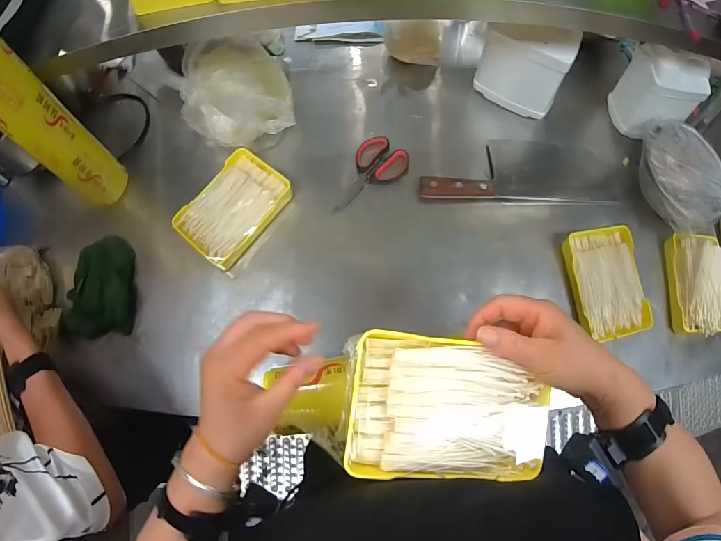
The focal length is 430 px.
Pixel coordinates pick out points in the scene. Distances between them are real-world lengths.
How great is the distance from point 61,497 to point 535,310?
1.584 feet

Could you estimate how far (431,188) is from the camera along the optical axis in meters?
0.631

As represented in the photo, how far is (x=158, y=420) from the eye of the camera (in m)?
0.549

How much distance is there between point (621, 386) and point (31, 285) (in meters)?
0.821

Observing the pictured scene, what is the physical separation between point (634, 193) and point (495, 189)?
28.4 cm

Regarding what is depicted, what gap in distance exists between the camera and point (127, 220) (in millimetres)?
693

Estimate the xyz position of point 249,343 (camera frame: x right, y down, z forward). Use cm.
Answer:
(-7.9, 5.3, 29.9)

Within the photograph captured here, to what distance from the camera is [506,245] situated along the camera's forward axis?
2.009 feet

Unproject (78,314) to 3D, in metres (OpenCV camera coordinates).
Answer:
(-0.451, 0.077, 0.577)

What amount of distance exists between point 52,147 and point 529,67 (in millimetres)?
714

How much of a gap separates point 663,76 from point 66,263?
1055mm

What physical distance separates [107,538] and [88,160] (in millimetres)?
545

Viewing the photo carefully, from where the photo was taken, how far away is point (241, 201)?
0.615 metres

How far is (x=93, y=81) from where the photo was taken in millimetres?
738

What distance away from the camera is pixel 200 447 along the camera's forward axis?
29.8cm

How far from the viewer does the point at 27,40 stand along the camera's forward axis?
431 millimetres

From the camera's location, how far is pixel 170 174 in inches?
27.38

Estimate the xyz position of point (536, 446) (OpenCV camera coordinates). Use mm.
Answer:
(149, 150, 319)
